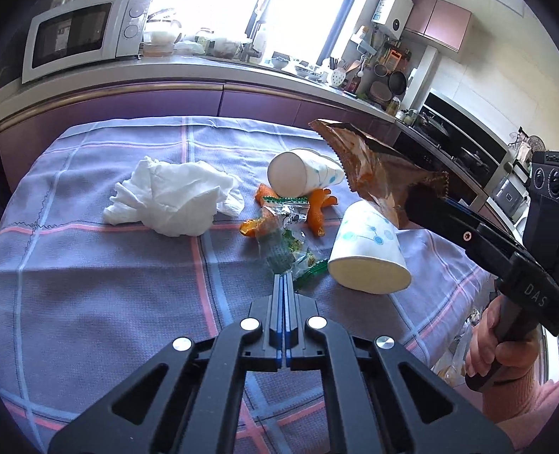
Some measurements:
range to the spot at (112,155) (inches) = 7.8
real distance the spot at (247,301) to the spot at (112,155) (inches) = 9.3
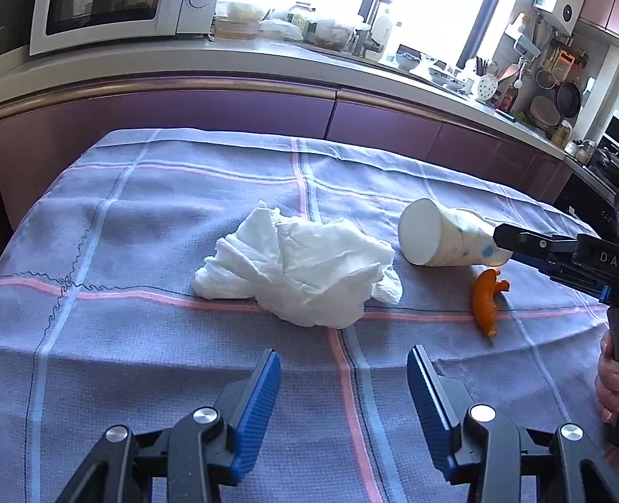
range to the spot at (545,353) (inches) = 7.8
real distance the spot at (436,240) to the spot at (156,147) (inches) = 11.0
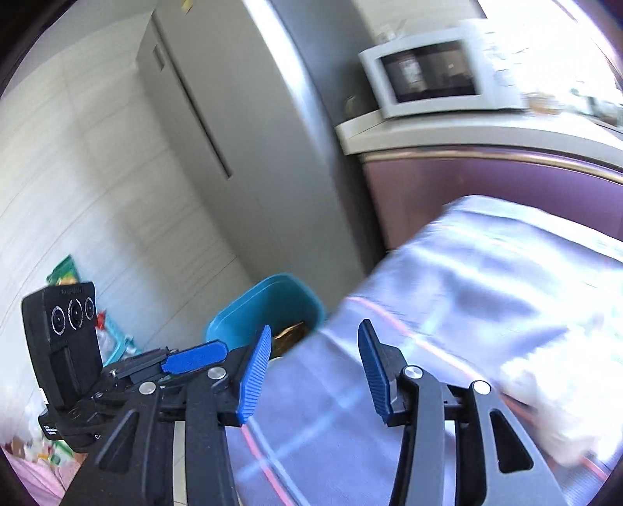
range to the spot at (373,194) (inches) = 25.2
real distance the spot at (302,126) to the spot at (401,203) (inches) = 12.9
